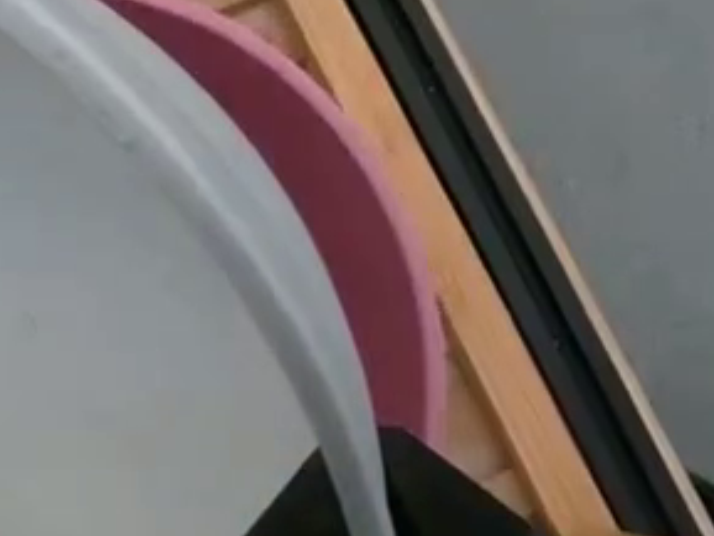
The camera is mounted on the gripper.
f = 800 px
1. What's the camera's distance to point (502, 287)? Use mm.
245 millimeters
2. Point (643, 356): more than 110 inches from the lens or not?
nope
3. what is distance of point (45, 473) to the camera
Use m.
0.123 meters
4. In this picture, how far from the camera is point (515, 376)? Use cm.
23.5 centimeters
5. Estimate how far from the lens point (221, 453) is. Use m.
0.114 meters
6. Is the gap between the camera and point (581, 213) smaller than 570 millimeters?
nope
